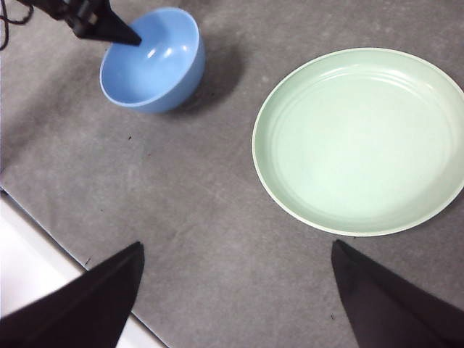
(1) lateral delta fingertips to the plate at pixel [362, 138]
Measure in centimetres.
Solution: right by 12.5
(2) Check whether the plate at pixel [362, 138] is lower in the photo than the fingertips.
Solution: no
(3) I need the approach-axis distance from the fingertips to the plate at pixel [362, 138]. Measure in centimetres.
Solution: 21.5
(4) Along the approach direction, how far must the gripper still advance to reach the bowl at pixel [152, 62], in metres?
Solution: 0.358
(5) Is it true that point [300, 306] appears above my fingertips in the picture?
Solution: no
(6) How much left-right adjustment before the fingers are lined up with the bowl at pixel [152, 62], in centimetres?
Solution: left by 11.4
